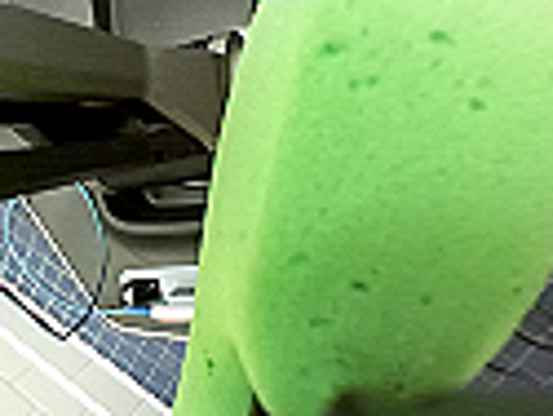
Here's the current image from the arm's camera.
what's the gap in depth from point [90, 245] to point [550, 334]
217 millimeters
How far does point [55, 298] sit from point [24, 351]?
135 millimeters
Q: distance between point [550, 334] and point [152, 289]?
625 millimeters
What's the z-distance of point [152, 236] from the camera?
422 millimeters
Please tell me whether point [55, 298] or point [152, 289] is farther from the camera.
Point [55, 298]
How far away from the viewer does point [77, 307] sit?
898 millimeters
